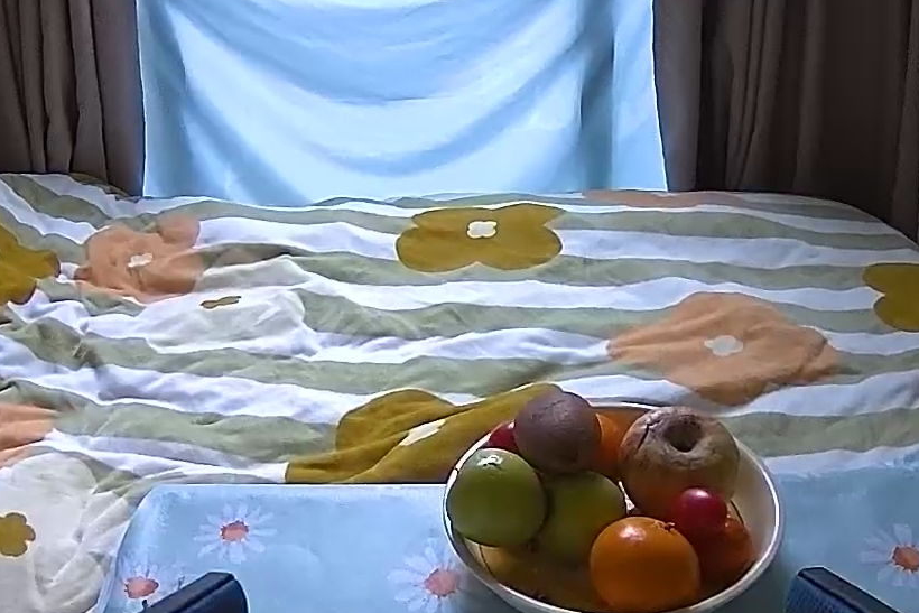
Is the wrinkled brownish apple located up or down from the orange at 643,566, as seen in the picture?
up
Relative to the brown kiwi, is the white bowl at 759,510 on the left or the right in the image?
right
Image-space vertical direction needed to move the orange at 643,566 onto the brown kiwi: up or down?
up
If the fingers spread to 3cm, is the brown kiwi too wide for them?
Yes.
Compared to the brown kiwi, does the small red fruit at 699,512 lie to the left or the right in this wrist-camera image?
right
